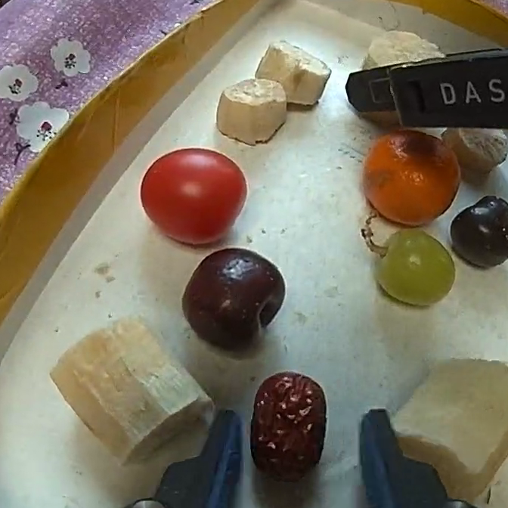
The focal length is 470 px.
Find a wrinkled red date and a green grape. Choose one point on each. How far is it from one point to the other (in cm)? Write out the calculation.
Wrinkled red date: at (287, 425), depth ≈ 11.7 cm
Green grape: at (416, 267), depth ≈ 14.4 cm
Offset across the image ≈ 5.9 cm
Depth offset = 14.4 - 11.7 = 2.7 cm
Straight-line distance = sqrt(offset across the image^2 + depth offset^2) = sqrt(5.9^2 + 2.7^2) = 6.5 cm
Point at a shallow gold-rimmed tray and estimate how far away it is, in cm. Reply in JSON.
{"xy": [18, 205], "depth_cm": 10.3}
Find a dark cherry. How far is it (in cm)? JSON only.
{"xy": [487, 232], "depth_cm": 15.8}
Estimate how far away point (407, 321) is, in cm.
15.6
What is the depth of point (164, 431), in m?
0.105
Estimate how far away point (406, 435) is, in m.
0.116
